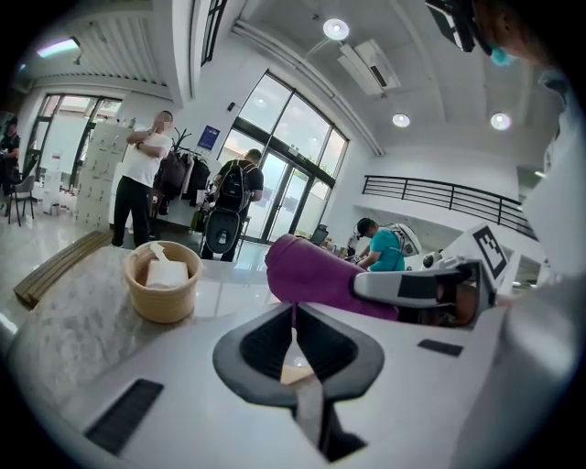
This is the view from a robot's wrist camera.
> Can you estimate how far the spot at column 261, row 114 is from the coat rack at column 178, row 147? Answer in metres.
roughly 2.24 metres
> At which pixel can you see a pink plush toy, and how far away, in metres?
The camera can't see the pink plush toy from here.
